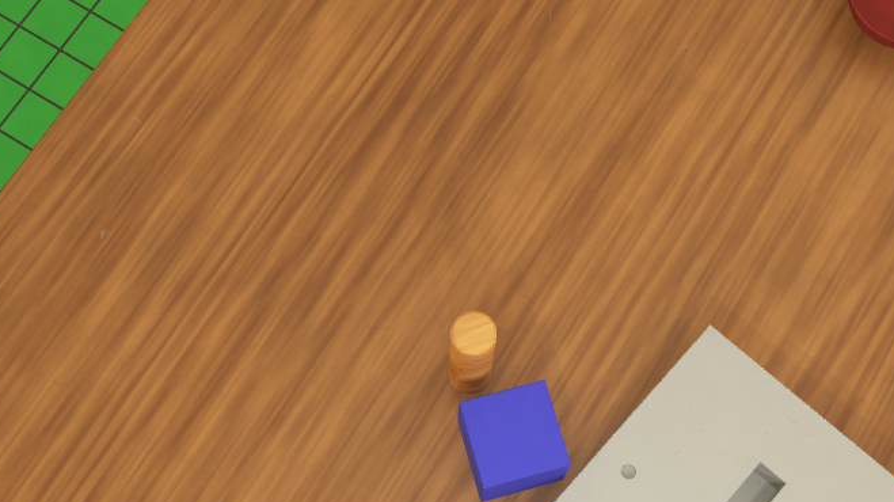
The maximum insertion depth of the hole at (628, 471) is 3 mm.
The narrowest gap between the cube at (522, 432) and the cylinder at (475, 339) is 12 mm.
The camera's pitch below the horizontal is 70°.
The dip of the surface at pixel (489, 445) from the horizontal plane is 0°.
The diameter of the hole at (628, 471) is 8 mm.
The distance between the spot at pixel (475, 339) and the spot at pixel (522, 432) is 57 mm.
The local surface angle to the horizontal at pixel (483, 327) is 1°.
